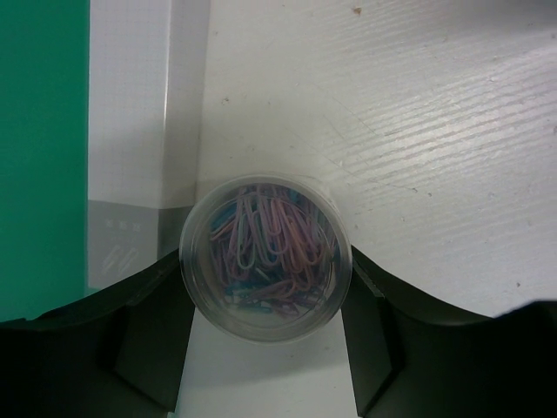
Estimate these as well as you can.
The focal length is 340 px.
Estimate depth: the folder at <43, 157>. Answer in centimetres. 15.2
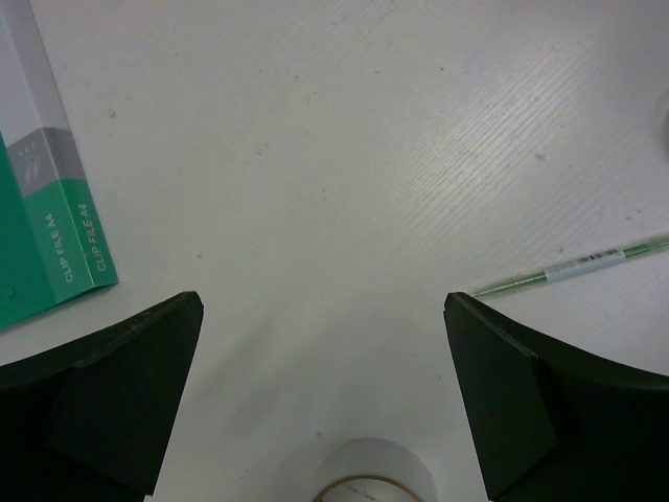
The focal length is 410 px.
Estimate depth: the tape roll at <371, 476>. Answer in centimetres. 23.5
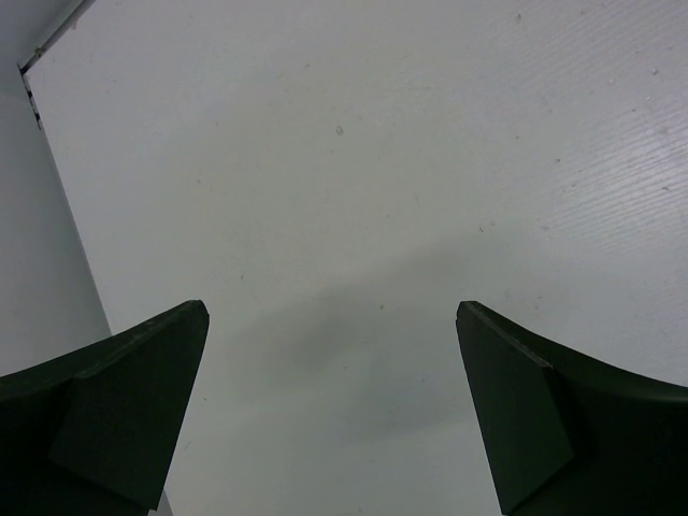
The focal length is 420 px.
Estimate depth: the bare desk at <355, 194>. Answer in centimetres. 30.0
